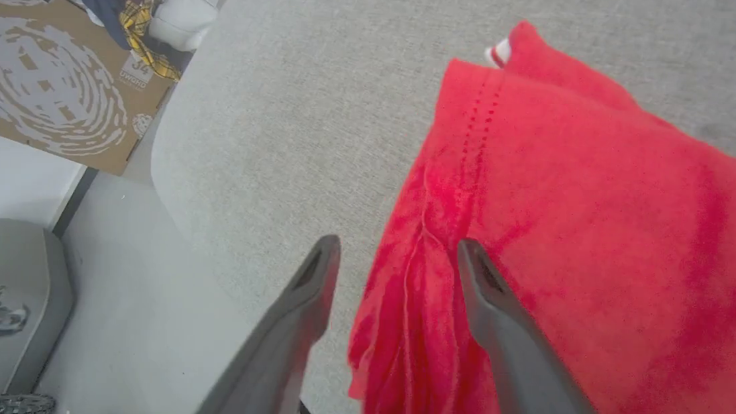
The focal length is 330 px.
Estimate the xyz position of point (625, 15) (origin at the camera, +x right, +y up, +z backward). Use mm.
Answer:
(111, 83, -135)

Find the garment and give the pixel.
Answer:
[594,197]

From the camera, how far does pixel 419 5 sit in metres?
0.205

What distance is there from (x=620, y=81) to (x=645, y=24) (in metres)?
0.028

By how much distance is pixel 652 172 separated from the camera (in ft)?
0.295

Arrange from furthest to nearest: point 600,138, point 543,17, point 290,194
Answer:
1. point 290,194
2. point 543,17
3. point 600,138

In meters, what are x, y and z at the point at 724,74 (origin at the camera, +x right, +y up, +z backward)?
(0.130, 0.049, -0.110)

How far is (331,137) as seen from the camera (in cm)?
22.0

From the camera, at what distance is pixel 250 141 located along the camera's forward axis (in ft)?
0.918

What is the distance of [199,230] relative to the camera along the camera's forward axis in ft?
0.989

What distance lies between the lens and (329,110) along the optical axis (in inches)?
8.98

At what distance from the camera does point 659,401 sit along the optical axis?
3.21 inches

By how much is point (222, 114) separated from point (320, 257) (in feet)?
0.893

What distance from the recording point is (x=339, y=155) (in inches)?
8.32

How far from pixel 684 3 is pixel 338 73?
183mm

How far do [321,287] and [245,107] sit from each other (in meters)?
0.253

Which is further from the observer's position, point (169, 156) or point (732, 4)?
point (169, 156)

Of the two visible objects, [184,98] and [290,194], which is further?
[184,98]
